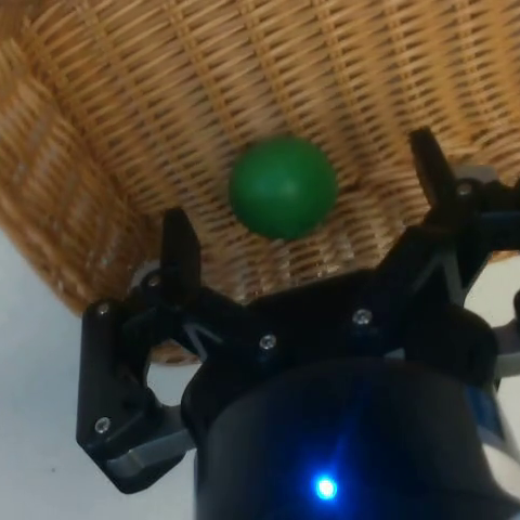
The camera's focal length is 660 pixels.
Query: Determine the physical width of the small green ball. Use m. Answer in JSON.
Result: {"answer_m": 0.045}
Query: What's the depth to the basket (m)? Answer in JSON.
Result: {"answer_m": 0.284}
Query: Estimate depth: the small green ball. Use m. Answer in JSON.
Result: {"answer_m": 0.272}
